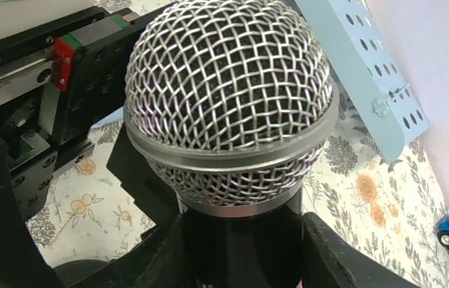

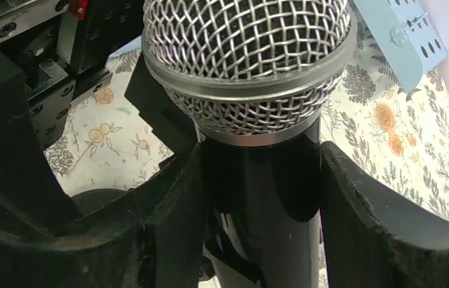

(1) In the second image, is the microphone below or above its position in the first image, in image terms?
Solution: Above.
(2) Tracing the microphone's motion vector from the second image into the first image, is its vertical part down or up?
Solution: Down.
